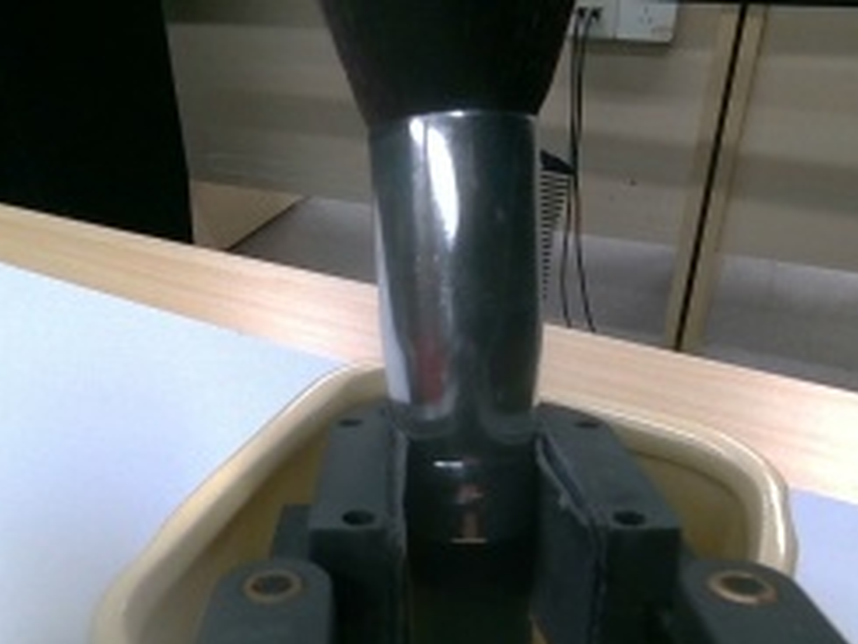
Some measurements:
Could you tell me the width of the silver ferrule? -> 1.9 cm
How long is the silver ferrule physically? -> 4.8 cm
Need depth of the silver ferrule from the camera. -> 8.4 cm
